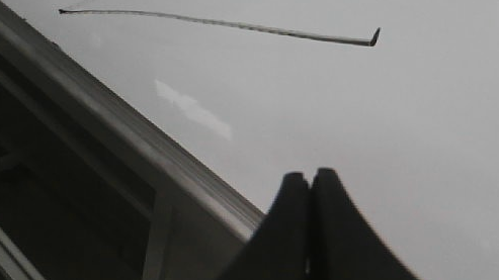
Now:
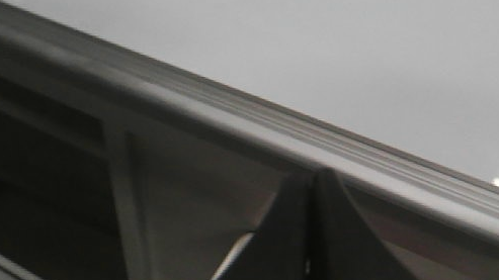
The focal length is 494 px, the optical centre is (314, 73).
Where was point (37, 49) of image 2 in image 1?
[131, 141]
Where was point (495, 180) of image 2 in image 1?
out of view
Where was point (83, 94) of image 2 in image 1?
[154, 181]
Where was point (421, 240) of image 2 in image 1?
out of view
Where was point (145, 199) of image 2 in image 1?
[170, 261]
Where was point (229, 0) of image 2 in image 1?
[287, 146]
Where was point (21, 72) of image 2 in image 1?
[110, 148]
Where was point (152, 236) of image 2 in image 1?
out of view
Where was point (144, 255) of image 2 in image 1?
out of view
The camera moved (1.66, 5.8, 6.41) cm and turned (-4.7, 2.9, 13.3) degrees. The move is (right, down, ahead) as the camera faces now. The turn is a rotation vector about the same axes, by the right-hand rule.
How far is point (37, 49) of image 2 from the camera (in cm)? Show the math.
Same point in image 1: (131, 141)
Lens distortion: small
With the camera's turn undone = (131, 141) rotated by (4.7, -2.9, -13.3) degrees = (121, 145)
Disparity in y = 145 - 49 = 96 px
Pixels from centre = 145 - 73 = 72 px
Depth = (focal length * move down - pixels from centre * move ahead) / disparity = (494 * 5.8 - 72 * 6.41) / 96 = (2865.2 - 461.52) / 96 = 2403.68 / 96 = 25.0 cm
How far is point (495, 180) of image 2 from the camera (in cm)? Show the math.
Same point in image 1: out of view, so can't triangulate
Depth by eye: about 18.9 cm
